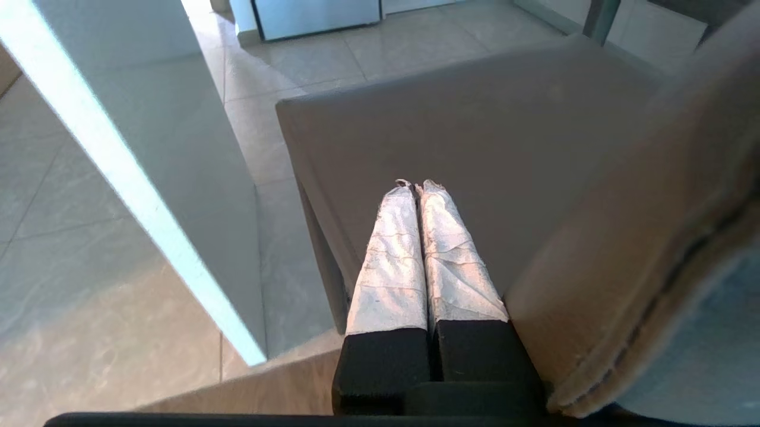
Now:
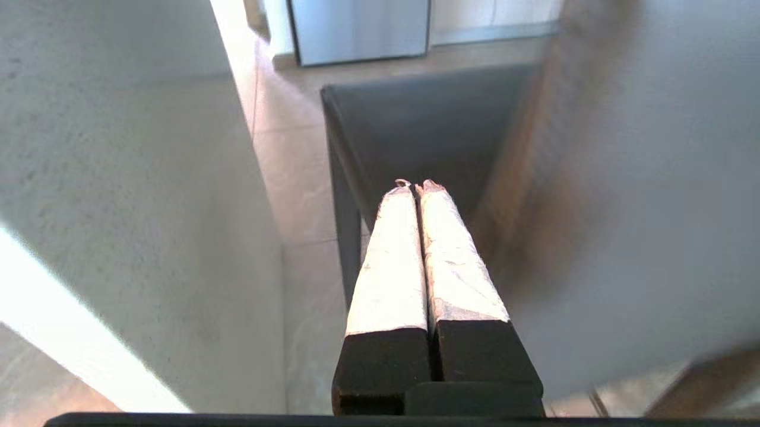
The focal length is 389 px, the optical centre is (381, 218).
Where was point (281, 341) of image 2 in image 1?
[257, 252]
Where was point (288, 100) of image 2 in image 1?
[255, 71]
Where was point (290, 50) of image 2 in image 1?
[253, 28]
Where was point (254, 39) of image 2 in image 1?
[220, 21]
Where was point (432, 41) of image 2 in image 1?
[386, 11]
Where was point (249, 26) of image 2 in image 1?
[214, 11]
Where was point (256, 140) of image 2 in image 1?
[227, 107]
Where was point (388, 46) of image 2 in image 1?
[344, 16]
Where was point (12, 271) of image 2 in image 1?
[65, 60]
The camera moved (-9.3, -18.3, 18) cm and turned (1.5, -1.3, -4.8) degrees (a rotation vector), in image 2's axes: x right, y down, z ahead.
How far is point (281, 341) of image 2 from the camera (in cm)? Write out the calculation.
Same point in image 1: (257, 252)
Lens distortion: small
With the camera's turn undone = (257, 252) rotated by (-1.5, 1.3, 4.8) degrees = (264, 252)
Disparity in y = 252 − 341 = -89 px
Pixels from centre = 252 − 218 = 34 px
Depth = (focal length × move down − pixels from centre × move ahead) / disparity = (389 × (-18.3) − 34 × 18) / (-89) = (-7118.7 − 612) / (-89) = -7730.7 / (-89) = 86.9 cm
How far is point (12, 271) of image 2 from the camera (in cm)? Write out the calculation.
Same point in image 1: (65, 60)
Lens distortion: small
With the camera's turn undone = (65, 60) rotated by (-1.5, 1.3, 4.8) degrees = (96, 50)
Disparity in y = 50 − 271 = -221 px
Pixels from centre = 50 − 218 = -168 px
Depth = (focal length × move down − pixels from centre × move ahead) / disparity = (389 × (-18.3) − (-168) × 18) / (-221) = (-7118.7 − (-3024)) / (-221) = -4094.7 / (-221) = 18.5 cm
